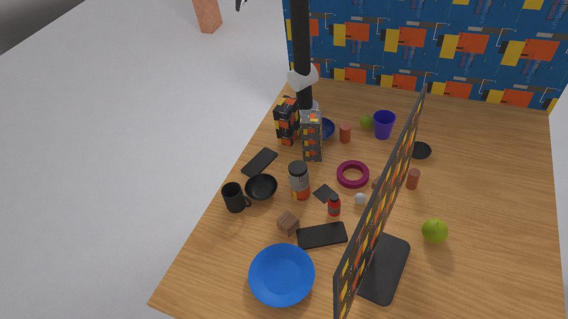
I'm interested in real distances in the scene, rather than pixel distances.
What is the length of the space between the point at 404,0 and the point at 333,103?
1.579 ft

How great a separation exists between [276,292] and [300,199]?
0.322 m

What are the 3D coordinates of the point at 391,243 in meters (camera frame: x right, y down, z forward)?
(0.328, 0.257, 1.100)

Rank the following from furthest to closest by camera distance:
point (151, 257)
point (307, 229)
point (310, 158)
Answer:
point (151, 257) → point (310, 158) → point (307, 229)

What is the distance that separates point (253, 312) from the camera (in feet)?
3.330

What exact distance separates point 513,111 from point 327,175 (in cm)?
80.2

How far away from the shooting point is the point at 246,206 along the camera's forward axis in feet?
4.043

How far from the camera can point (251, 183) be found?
130.5cm

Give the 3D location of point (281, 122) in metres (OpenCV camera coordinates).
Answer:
(-0.011, -0.139, 1.348)

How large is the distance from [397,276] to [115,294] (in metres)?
1.752

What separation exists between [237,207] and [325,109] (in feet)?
2.005

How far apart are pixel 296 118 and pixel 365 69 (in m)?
0.433

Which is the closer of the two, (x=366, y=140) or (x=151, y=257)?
(x=366, y=140)

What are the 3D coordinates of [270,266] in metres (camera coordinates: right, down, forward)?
(-0.042, 0.328, 1.098)

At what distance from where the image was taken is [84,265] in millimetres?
2249

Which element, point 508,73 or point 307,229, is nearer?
point 307,229

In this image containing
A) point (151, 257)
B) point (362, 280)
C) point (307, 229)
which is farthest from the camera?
point (151, 257)

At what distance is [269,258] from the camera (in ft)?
3.645

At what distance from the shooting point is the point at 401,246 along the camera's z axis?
3.573ft

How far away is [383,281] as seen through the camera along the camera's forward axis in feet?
3.359

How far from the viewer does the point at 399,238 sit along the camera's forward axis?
1109mm

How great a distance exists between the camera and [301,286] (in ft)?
3.419
